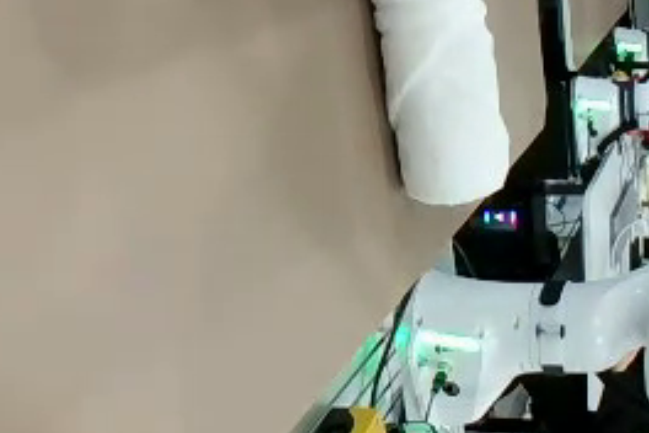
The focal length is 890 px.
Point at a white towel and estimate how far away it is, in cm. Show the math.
Position in the image: (438, 55)
Edges: (381, 63), (495, 48)
Apparent size = √((495 − 381)² + (63 − 48)²) = 115 px
Physical size ≈ 8.2 cm
Distance from the camera = focal length × physical size / apparent size = 890 × 8.2 / 115 = 63.5 cm
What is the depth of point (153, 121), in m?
0.39
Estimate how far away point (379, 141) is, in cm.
62.9
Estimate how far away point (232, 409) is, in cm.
44.6
